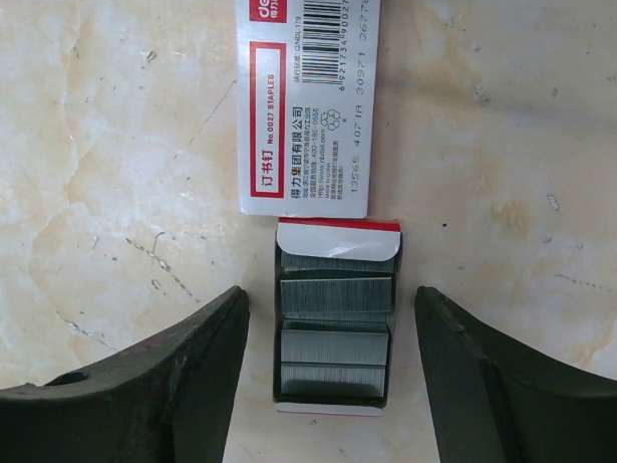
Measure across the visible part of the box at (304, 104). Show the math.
True span: about 3.8 cm
Edges: (238, 104), (372, 104)
Apparent span = 372 - 238 = 134 px
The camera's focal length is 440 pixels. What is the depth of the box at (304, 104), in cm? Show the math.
Distance = focal length * true span / apparent span = 440 * 3.8 / 134 = 12.5 cm
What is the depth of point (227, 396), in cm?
11.9
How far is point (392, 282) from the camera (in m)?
0.141
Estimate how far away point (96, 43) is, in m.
0.128
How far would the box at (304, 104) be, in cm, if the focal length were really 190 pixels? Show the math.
Distance = focal length * true span / apparent span = 190 * 3.8 / 134 = 5.4 cm
